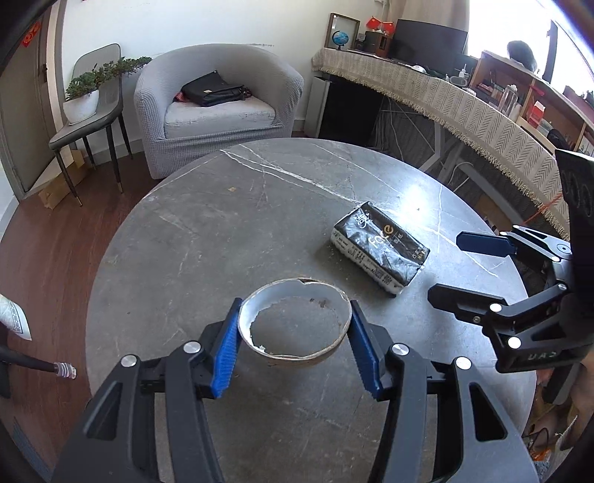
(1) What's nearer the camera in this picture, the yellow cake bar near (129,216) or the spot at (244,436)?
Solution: I can't tell, because I don't see any yellow cake bar.
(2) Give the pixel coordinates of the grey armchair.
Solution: (219,104)
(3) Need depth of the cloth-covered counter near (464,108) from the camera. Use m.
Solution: About 0.532 meters from the camera.
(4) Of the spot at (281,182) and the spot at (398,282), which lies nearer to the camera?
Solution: The spot at (398,282).
